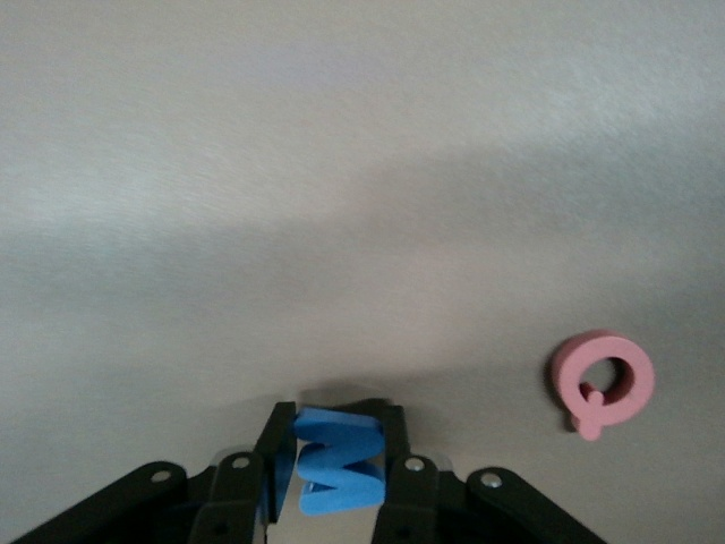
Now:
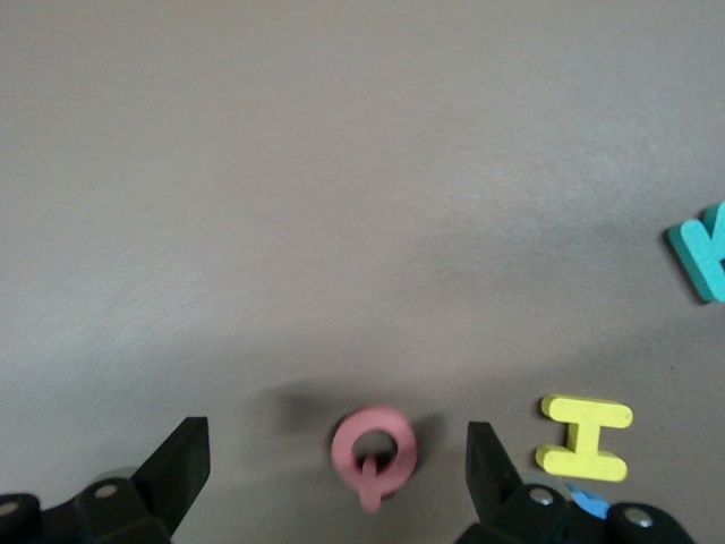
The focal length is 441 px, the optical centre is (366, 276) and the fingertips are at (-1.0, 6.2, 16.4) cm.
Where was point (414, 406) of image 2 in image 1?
[658, 335]
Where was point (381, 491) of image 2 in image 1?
[605, 421]
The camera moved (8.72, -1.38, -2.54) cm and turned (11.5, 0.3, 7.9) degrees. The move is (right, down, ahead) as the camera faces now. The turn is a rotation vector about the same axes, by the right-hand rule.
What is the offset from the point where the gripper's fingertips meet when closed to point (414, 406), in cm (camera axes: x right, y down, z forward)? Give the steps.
Same point in image 1: (658, 335)
Lens distortion: small
Corrected for the turn = (658, 335) rotated by (-11.5, -0.3, -7.9) degrees = (678, 385)
Parallax in x = 678 - 414 = 264 px
Pixels from centre = 678 - 366 = 312 px
Depth = (focal length * move right - pixels from centre * move ahead) / parallax = (441 * 8.72 - 312 * (-2.54)) / 264 = (3845.52 - (-792.48)) / 264 = 4638 / 264 = 17.6 cm
Right of the camera = (x - centre x) * depth / focal length = (414 - 366) * 17.6 / 441 = 1.9 cm
Down from the camera = (y - centre y) * depth / focal length = (406 - 276) * 17.6 / 441 = 5.2 cm
Offset = (right, down, depth) - fingertips = (1.9, 5.2, 17.6) - (-1.0, 6.2, 16.4) = (2.9, -1.0, 1.2) cm
Between the fingers? maybe
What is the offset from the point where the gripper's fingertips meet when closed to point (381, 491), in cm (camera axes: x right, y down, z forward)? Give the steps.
Same point in image 1: (605, 421)
Lens distortion: small
Corrected for the turn = (605, 421) rotated by (-11.5, -0.3, -7.9) degrees = (648, 488)
Parallax in x = 648 - 381 = 267 px
Pixels from centre = 648 - 366 = 282 px
Depth = (focal length * move right - pixels from centre * move ahead) / parallax = (441 * 8.72 - 282 * (-2.54)) / 267 = (3845.52 - (-716.28)) / 267 = 4561.8 / 267 = 17.1 cm
Right of the camera = (x - centre x) * depth / focal length = (381 - 366) * 17.1 / 441 = 0.6 cm
Down from the camera = (y - centre y) * depth / focal length = (491 - 276) * 17.1 / 441 = 8.3 cm
Offset = (right, down, depth) - fingertips = (0.6, 8.3, 17.1) - (-1.0, 6.2, 16.4) = (1.6, 2.1, 0.7) cm
Between the fingers? no
